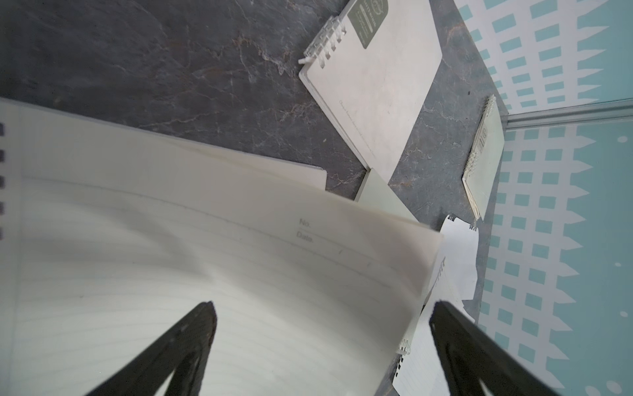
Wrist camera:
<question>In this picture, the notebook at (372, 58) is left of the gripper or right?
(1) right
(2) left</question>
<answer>1</answer>
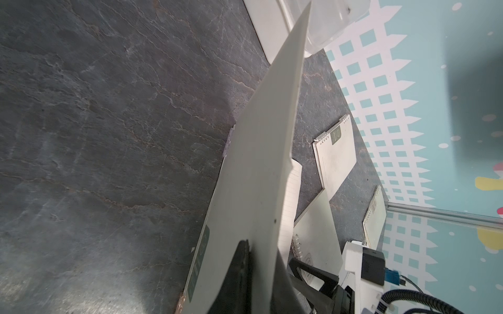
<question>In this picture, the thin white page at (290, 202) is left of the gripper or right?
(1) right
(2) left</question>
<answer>1</answer>
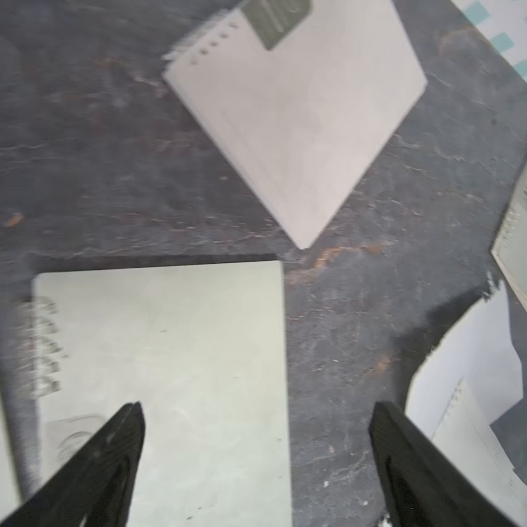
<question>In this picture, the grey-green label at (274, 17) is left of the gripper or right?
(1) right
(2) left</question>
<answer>1</answer>
